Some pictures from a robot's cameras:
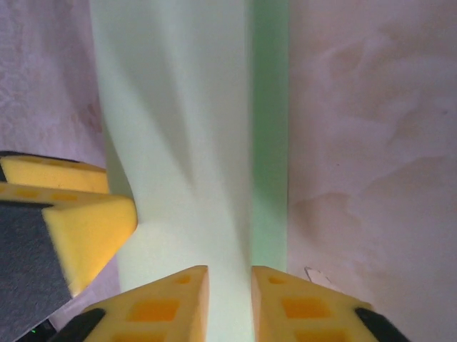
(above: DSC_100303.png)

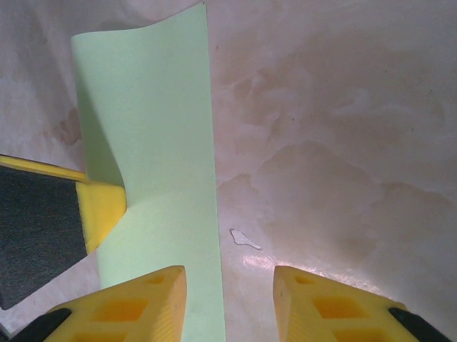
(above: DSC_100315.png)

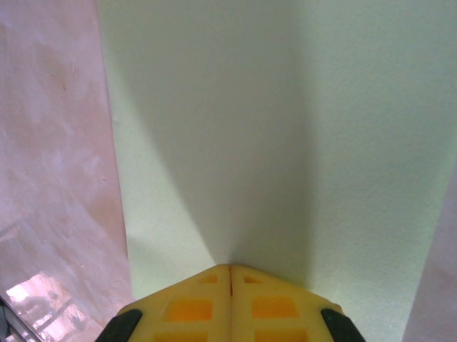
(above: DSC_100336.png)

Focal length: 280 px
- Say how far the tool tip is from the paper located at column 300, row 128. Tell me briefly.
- About 5.6cm from the paper located at column 300, row 128.
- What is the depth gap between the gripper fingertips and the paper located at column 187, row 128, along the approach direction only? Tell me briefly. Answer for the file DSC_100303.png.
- Approx. 3.6cm.
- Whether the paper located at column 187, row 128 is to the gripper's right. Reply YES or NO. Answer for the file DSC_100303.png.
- NO
